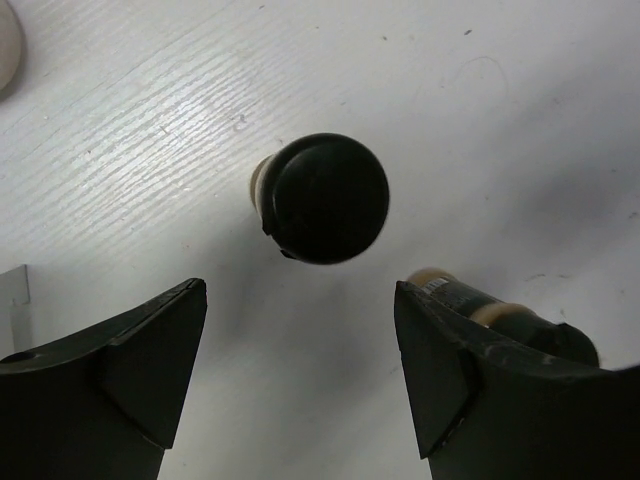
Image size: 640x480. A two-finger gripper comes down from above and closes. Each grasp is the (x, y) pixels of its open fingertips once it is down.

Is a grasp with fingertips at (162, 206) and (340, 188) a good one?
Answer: No

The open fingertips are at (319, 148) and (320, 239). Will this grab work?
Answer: No

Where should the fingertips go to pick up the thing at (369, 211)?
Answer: [[294, 277], [327, 112]]

